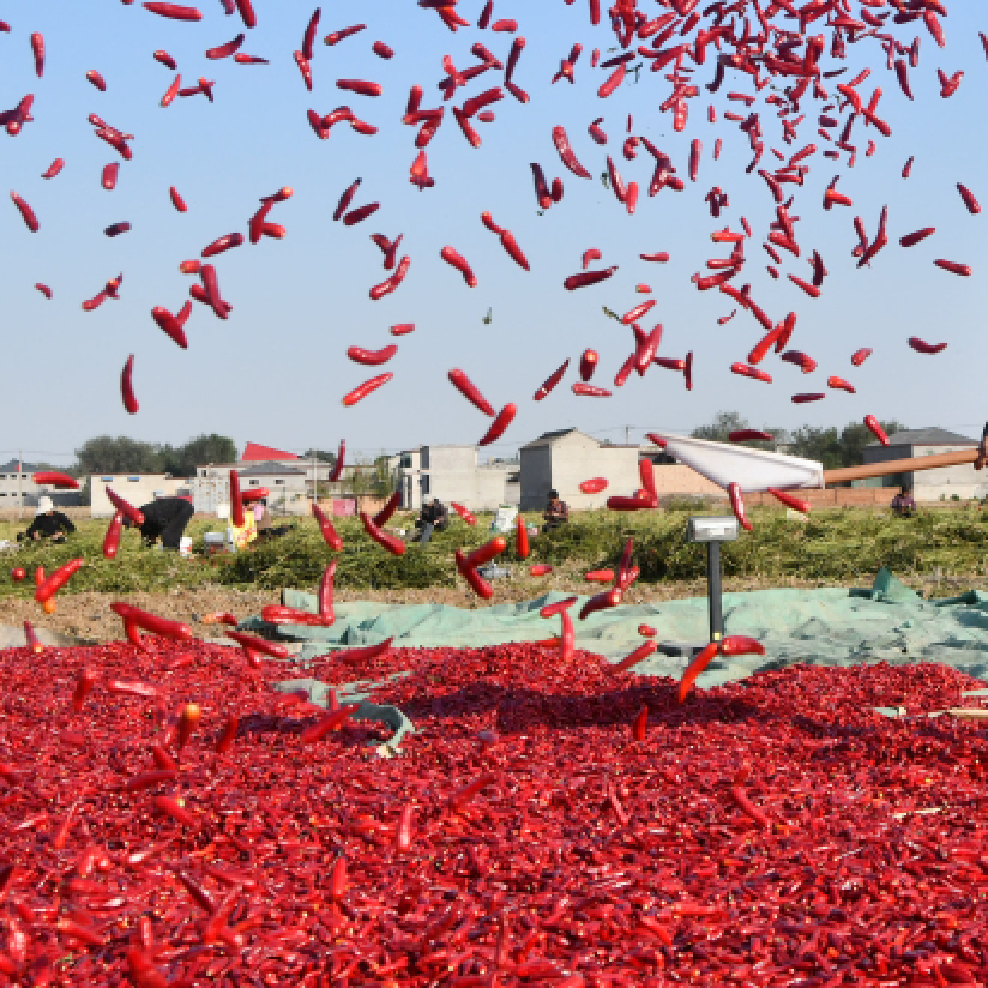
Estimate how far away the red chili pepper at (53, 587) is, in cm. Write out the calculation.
Edge pixels: (80, 558), (47, 613)
Physical span ≈ 24.1 cm
Apparent span = √((80 - 47)² + (613 - 558)²) = 64 px
Focal length ≈ 1310 px
Depth = focal length · physical span / apparent span = 1310 · 24.1 / 64 = 493.3 cm
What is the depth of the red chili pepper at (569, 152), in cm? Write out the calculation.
Edge pixels: (554, 127), (584, 178)
Physical span ≈ 25.7 cm
Apparent span = √((584 - 554)² + (178 - 127)²) = 59 px
Depth = focal length · physical span / apparent span = 1310 · 25.7 / 59 = 570.6 cm
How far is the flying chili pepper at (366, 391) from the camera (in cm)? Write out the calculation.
Edge pixels: (342, 404), (392, 371)
Physical span ≈ 22.2 cm
Apparent span = √((392 - 342)² + (404 - 371)²) = 60 px
Depth = focal length · physical span / apparent span = 1310 · 22.2 / 60 = 484.7 cm
